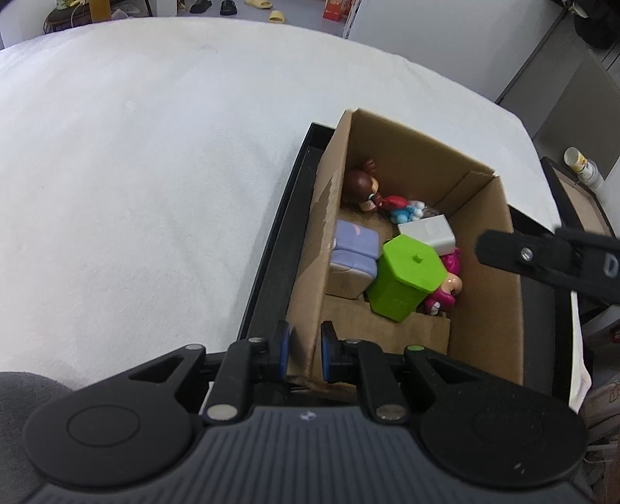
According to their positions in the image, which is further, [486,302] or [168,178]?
[168,178]

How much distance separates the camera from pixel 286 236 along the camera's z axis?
24.6 centimetres

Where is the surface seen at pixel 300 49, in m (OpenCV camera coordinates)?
(-0.011, -0.364, 0.408)

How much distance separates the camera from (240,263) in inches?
9.28

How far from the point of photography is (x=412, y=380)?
8.2 centimetres

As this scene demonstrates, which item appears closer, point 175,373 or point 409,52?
point 175,373

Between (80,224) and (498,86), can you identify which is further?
(498,86)

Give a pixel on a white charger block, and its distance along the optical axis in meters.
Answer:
[426, 233], 0.229 meters

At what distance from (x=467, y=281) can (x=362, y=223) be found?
0.355 feet

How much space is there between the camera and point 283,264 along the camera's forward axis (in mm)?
235

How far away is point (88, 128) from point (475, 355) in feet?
1.584

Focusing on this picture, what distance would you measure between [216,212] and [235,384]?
204 millimetres

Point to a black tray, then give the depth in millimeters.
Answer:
(279, 240), 244 millimeters

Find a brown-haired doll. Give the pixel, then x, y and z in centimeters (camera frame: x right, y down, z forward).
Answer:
[362, 186], at (4.7, -6.0, 23.2)

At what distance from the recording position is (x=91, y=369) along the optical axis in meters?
0.174

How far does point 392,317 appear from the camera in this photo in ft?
0.720

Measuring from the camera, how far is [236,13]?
1.284 m

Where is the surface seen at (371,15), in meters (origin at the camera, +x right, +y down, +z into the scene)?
(0.319, -1.193, 1.021)

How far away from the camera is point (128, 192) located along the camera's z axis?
0.241 m

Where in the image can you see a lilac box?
[355, 248]

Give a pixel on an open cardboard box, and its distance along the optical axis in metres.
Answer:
[484, 295], 0.196 metres

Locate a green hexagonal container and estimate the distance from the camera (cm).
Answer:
[407,279], 18.8 cm

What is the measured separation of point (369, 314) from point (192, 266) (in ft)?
0.488
